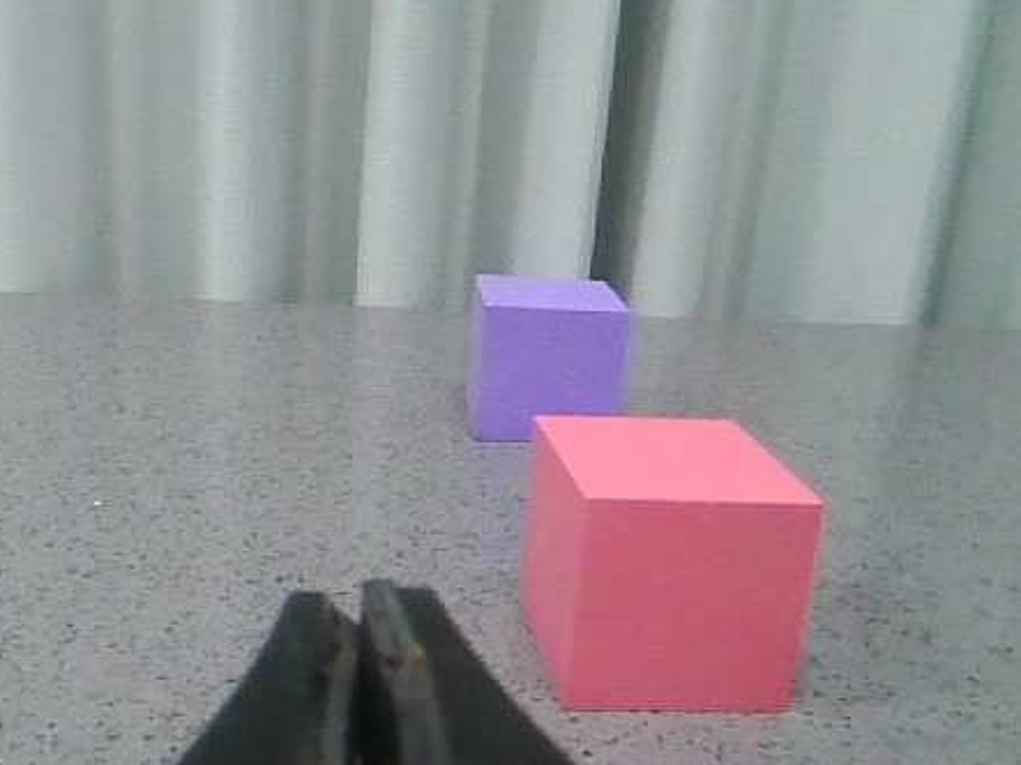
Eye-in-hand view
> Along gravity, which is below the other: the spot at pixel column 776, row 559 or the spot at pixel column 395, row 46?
the spot at pixel column 776, row 559
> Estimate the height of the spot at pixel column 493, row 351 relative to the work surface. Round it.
0.04 meters
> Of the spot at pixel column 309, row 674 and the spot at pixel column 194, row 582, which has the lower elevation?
the spot at pixel column 194, row 582
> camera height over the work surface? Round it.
0.17 meters
